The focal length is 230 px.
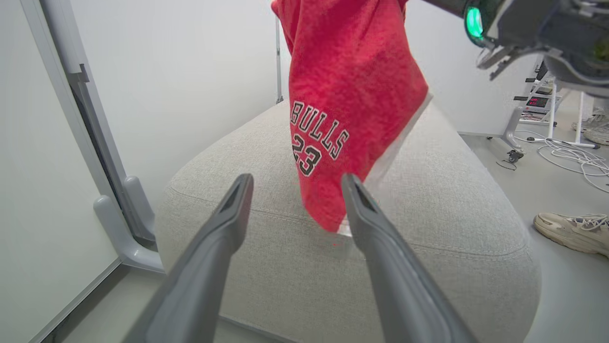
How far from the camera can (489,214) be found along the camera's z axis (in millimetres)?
275

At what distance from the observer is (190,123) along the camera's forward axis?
0.743 metres

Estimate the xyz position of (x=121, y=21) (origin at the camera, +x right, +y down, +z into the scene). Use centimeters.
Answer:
(-39.6, -30.9, 48.8)

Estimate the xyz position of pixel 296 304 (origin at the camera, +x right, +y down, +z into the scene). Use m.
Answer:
(-0.009, 0.189, 0.311)

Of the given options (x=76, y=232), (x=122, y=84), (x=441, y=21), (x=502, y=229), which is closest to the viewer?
(x=502, y=229)

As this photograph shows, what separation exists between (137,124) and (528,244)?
2.487 ft

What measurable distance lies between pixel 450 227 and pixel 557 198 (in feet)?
3.486

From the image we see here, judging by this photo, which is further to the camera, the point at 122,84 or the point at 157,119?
the point at 157,119

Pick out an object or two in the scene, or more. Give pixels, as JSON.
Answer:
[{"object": "pale shoe", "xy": [571, 230]}]

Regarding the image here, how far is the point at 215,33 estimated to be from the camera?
0.803 metres

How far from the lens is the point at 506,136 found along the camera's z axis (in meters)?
1.258

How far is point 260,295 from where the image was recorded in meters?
0.327

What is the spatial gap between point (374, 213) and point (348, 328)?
0.299 m

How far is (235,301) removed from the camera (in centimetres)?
35.5

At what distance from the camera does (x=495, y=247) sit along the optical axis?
0.246 metres

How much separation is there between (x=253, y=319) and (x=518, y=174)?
51.79 inches

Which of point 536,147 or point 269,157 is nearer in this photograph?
point 269,157

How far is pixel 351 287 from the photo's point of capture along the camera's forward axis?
272mm
